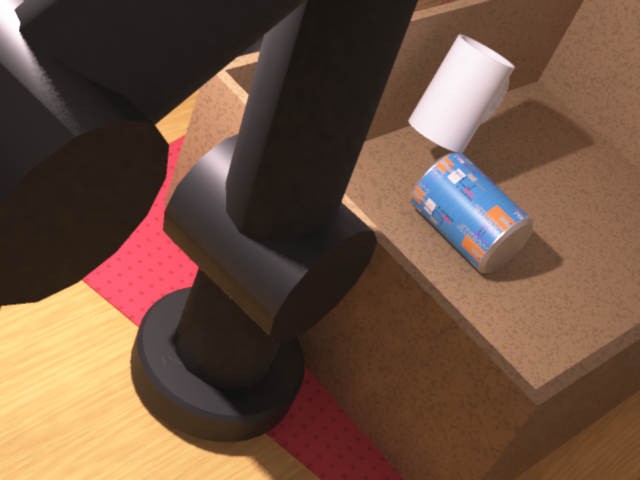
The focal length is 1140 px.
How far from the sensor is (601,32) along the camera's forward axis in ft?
4.473

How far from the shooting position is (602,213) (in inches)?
50.94

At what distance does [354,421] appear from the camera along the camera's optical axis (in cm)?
97.1

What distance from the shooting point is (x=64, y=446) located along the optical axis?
34.19 inches

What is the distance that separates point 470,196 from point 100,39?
2.188ft

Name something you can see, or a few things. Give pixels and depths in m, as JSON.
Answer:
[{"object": "can", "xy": [471, 212], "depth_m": 1.120}]

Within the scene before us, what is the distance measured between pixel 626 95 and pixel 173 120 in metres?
0.555

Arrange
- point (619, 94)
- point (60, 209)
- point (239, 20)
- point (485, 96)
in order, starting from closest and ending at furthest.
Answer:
1. point (60, 209)
2. point (239, 20)
3. point (485, 96)
4. point (619, 94)

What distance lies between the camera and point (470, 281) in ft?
3.743

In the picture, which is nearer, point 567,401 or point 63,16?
point 63,16

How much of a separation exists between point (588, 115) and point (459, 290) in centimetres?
40.2

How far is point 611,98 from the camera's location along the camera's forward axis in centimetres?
138.1

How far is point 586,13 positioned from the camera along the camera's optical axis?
4.496 feet

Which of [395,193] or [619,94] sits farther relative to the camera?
[619,94]

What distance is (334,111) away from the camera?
2.286 ft

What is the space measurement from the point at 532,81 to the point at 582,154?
13.2cm

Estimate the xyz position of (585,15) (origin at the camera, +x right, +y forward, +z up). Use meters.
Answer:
(0.321, 1.372, 0.271)

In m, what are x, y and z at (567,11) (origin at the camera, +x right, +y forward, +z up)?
(0.296, 1.359, 0.273)
